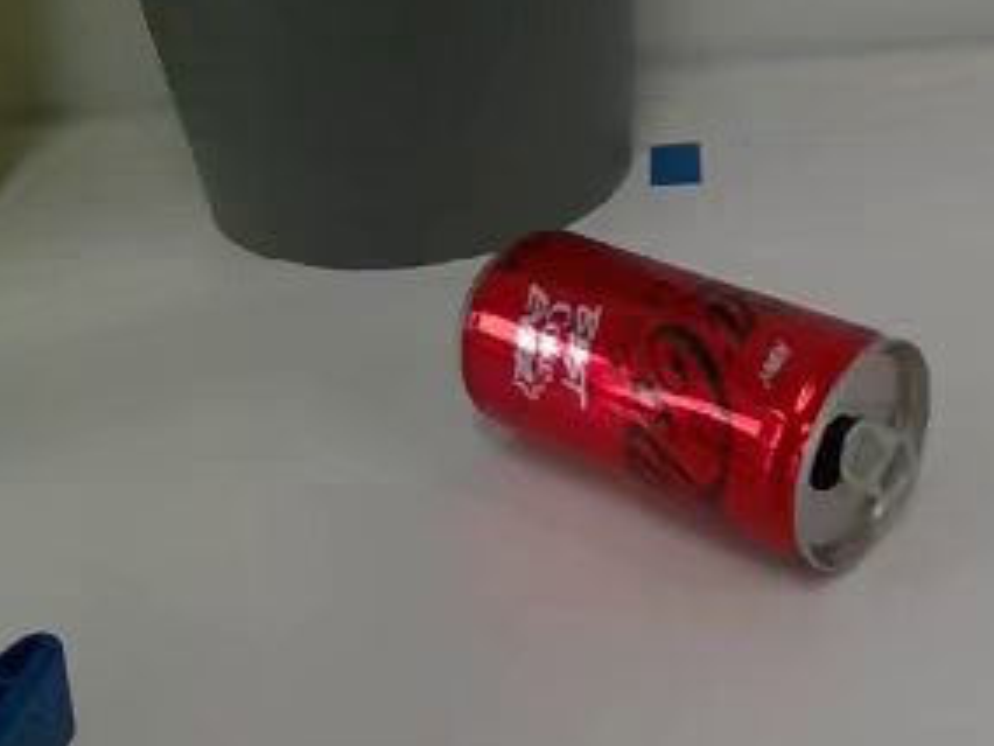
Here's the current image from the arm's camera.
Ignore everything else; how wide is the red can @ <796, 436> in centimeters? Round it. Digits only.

5

